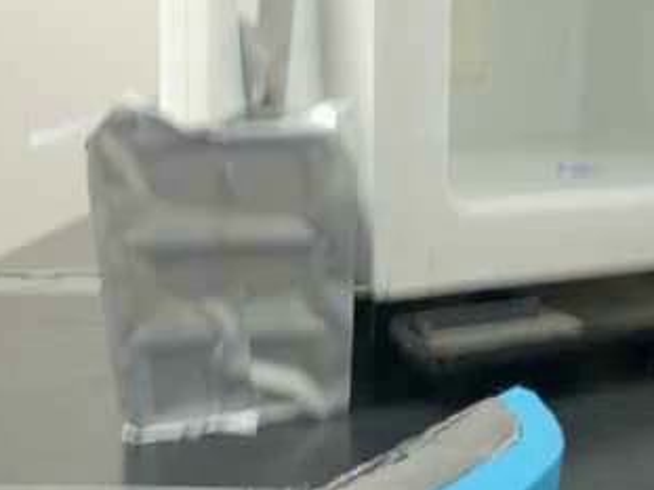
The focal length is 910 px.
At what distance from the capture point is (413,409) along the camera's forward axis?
1.155 ft

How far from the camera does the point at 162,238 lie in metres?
0.33

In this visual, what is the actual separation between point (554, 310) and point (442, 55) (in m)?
0.13

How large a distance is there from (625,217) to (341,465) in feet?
0.60

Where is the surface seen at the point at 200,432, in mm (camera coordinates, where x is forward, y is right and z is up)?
(341, -47, -70)

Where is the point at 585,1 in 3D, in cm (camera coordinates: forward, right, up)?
(68.9, 19.5, 18.4)

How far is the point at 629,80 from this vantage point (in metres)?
0.66

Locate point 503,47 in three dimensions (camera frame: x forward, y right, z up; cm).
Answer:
(68.1, 13.1, 14.7)

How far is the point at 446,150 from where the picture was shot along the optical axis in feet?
1.20

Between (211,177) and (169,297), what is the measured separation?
46 mm

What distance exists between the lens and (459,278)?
374mm

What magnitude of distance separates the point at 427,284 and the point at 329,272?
1.94 inches

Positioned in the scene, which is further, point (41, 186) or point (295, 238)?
point (41, 186)

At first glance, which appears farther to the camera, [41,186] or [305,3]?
[41,186]

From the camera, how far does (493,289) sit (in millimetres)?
395

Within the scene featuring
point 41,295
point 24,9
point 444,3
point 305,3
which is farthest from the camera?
point 24,9

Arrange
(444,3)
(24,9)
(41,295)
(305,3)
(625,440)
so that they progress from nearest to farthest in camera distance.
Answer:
(625,440)
(444,3)
(305,3)
(41,295)
(24,9)

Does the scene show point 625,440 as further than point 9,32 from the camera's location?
No

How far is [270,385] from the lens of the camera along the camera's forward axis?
34.5cm

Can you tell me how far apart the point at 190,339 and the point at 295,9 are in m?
0.17

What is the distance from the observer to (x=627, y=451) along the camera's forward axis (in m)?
0.30

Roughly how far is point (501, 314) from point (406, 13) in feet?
0.43

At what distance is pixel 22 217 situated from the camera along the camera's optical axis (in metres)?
0.96
